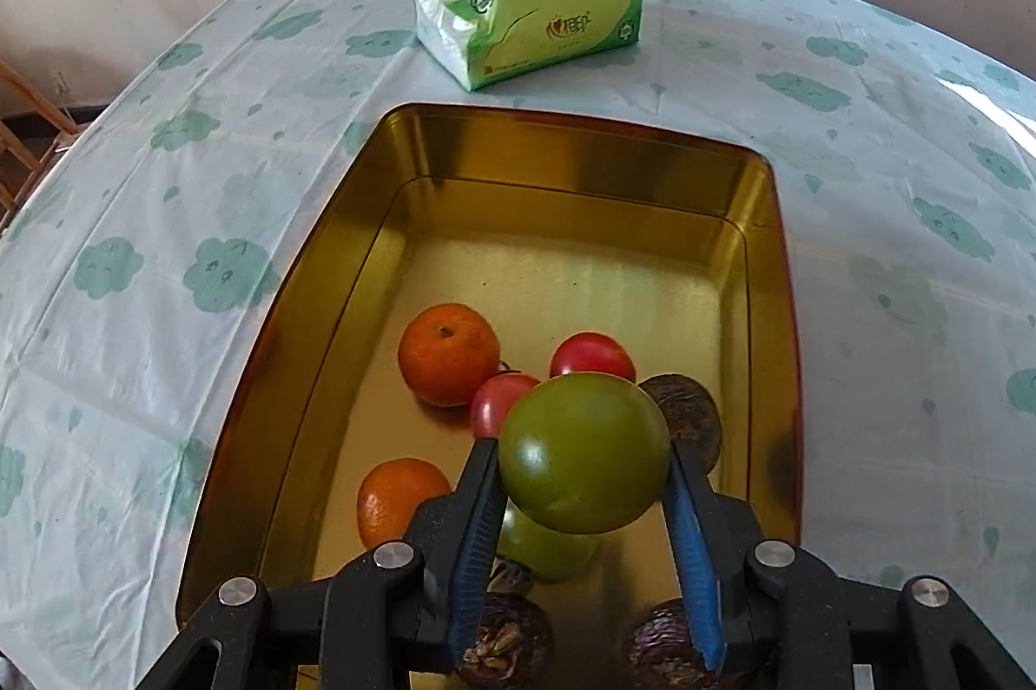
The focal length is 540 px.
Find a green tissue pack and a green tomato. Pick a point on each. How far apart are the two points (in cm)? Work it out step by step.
Green tissue pack: pixel (504, 6), depth ≈ 27.6 cm
Green tomato: pixel (586, 441), depth ≈ 9.9 cm
Offset in the image plane ≈ 21.2 cm
Depth offset = 27.6 − 9.9 = 17.7 cm
Total distance = √(offset in the image plane² + depth offset²) = √(21.2² + 17.7²) = 27.6 cm
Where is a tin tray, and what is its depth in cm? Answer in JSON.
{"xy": [649, 238], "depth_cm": 25.0}
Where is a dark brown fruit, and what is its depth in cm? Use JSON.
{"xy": [687, 406], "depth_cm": 17.5}
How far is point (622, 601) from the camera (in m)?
0.17
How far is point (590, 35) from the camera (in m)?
0.32
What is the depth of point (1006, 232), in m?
0.28
